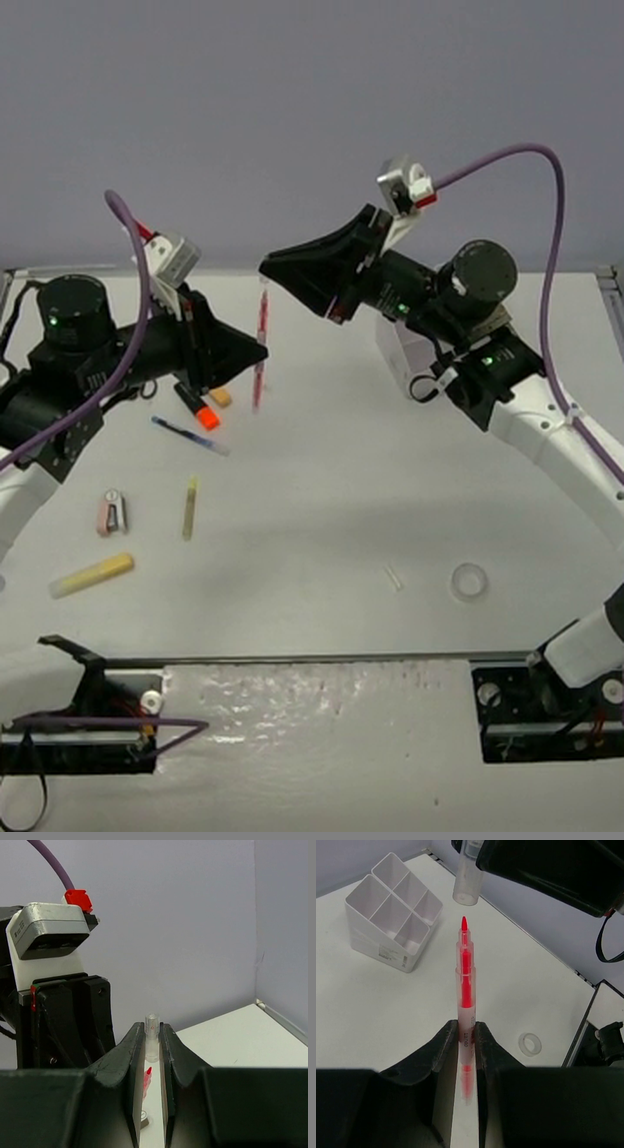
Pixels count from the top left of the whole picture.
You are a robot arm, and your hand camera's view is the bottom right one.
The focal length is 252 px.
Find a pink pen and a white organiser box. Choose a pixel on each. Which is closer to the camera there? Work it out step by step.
Pink pen: pixel (464, 978), depth ≈ 11.9 cm
White organiser box: pixel (376, 942), depth ≈ 50.6 cm
Compare the depths: 11.9 < 50.6
Answer: pink pen
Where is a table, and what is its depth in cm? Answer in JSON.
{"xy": [338, 1007], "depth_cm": 47.9}
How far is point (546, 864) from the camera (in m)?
0.092
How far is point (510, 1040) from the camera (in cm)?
57.8
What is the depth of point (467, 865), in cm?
8.5
